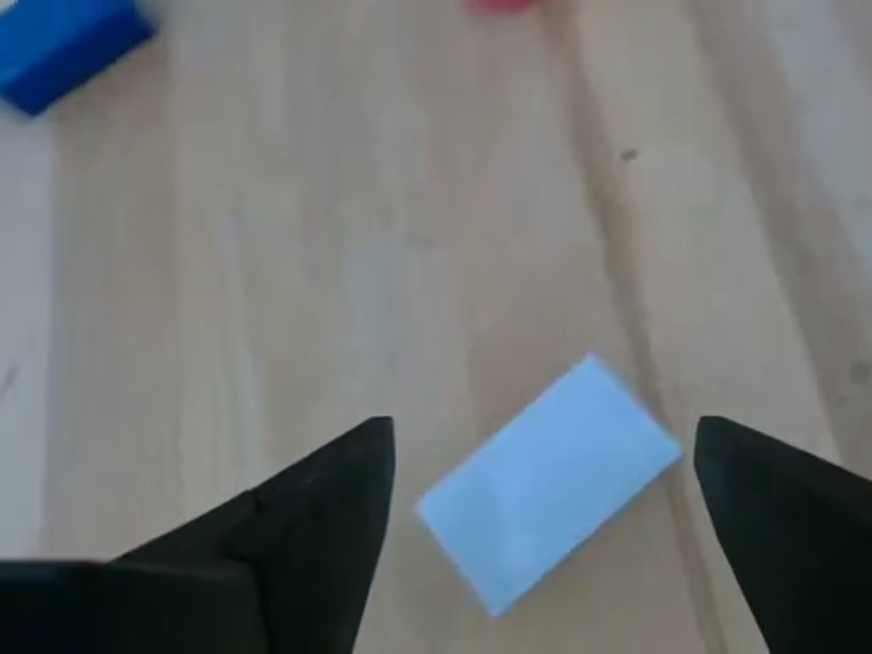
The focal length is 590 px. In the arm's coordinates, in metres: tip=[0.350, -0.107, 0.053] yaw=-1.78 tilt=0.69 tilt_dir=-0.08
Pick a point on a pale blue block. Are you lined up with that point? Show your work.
Pale blue block: pixel (549, 480)
Going straight down, the gripper lands at: (545, 461)
Gap right in the image ≈ 0.000 m
Gap up in the image ≈ -0.005 m
Image right, in the arm's axes = (cos(yaw), sin(yaw)) = (cos(-1.78), sin(-1.78)) = (-0.208, -0.978)
Image up, in the arm's axes = (-sin(yaw), cos(yaw)) = (0.978, -0.208)
Move = gap right · image right + gap up · image up = 0.000 · (-0.208, -0.978) + (-0.005) · (0.978, -0.208) = (-0.005, 0.001) m
New position = tip + move = (0.350, -0.107) + (-0.005, 0.001) = (0.345, -0.106) m
Length of the move = √((-0.005)² + 0.001²) = 0.005 m
Lined up (within 0.02 m)? 0.005 < 0.02, so yes
